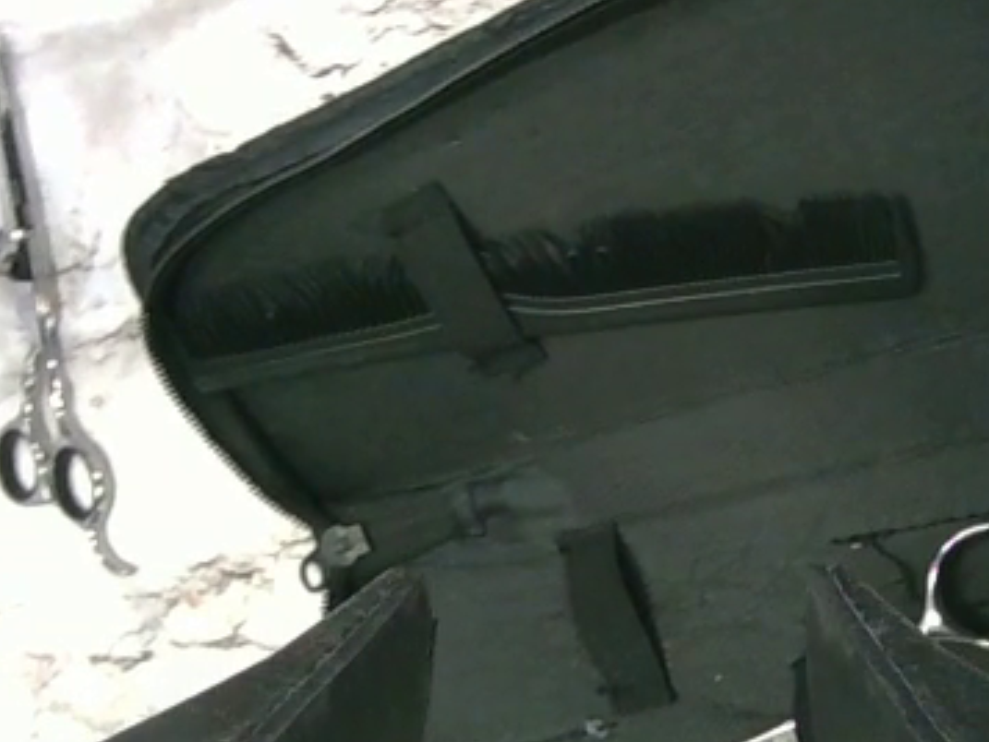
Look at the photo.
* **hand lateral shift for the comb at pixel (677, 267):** right by 1 centimeter
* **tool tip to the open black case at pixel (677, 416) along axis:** 7 centimeters
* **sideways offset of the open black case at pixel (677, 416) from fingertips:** right by 1 centimeter
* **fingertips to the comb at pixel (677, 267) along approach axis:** 9 centimeters
